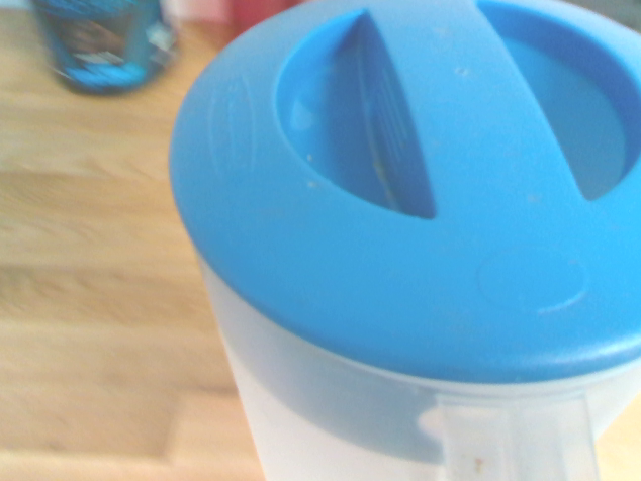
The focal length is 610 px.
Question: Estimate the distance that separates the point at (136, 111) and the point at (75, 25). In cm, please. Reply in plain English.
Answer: 9.3 cm or so.

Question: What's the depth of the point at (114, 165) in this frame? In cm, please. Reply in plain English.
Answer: Around 55.3 cm.

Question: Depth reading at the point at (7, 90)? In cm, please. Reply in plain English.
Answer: Approximately 60.4 cm.

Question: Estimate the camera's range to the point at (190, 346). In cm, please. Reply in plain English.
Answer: I'd estimate 46.2 cm.

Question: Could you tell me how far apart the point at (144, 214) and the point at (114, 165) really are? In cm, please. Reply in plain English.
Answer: Straight line: 6.4 cm.

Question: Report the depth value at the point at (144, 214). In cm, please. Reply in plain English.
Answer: It's 52.4 cm away.

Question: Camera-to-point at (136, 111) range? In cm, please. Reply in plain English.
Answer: Around 59.0 cm.

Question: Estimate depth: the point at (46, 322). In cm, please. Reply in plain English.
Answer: Roughly 46.9 cm.

